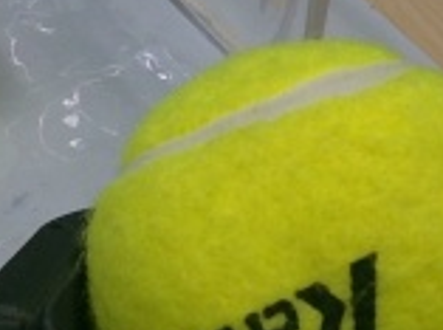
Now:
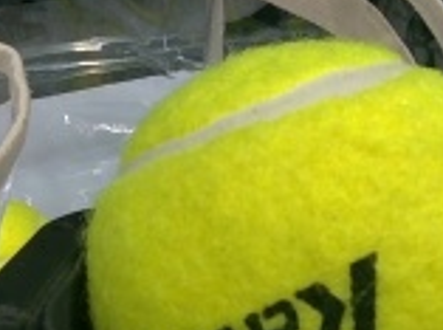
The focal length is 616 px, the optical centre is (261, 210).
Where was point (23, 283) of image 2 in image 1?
on the gripper
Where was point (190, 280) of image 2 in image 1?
moved
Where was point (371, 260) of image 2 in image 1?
moved
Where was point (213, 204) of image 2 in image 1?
moved
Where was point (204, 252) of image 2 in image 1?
moved
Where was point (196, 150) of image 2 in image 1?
moved
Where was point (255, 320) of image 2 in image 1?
moved
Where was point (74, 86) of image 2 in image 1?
out of view
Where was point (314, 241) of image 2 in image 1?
moved
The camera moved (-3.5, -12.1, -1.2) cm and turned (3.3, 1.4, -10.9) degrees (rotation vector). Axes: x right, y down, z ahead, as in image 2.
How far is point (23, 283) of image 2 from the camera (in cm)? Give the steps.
Match in image 1: it moves with the camera, so can't triangulate
Depth by eye ≈ 7.5 cm
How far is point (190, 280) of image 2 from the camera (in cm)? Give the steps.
Match in image 1: it moved, so can't triangulate
Depth by eye ≈ 6.8 cm
